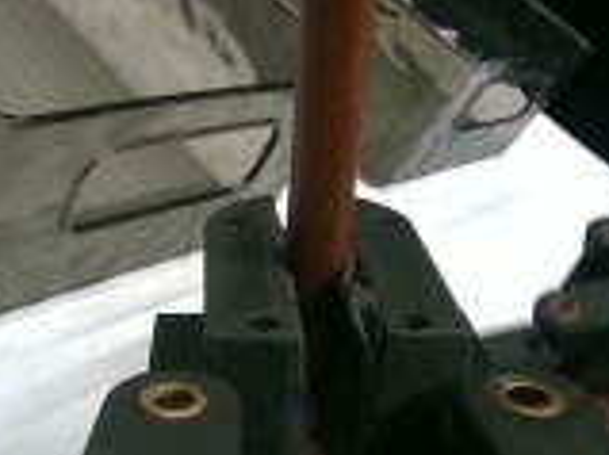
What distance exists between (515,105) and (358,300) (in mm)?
386

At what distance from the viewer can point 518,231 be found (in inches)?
17.50

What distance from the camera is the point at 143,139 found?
222 millimetres

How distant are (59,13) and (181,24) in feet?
0.239

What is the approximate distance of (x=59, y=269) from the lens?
0.785 feet

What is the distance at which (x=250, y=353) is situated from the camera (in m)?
0.077

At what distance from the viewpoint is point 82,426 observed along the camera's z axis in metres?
0.222

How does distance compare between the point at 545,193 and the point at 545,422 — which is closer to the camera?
the point at 545,422

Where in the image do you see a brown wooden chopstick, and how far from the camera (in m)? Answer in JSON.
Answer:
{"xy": [342, 13], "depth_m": 0.080}

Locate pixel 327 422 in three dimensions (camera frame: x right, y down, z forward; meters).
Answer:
(0.002, 0.022, 0.094)

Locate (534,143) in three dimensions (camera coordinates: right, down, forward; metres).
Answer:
(0.144, -0.053, 0.546)

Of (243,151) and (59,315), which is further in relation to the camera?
(243,151)

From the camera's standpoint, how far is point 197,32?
331 mm

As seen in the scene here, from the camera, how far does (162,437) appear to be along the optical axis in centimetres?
6.5

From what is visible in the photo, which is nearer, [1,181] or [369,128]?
[1,181]

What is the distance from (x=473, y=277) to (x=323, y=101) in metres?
0.317

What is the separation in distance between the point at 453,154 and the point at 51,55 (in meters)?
0.210

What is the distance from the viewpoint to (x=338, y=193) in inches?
3.50
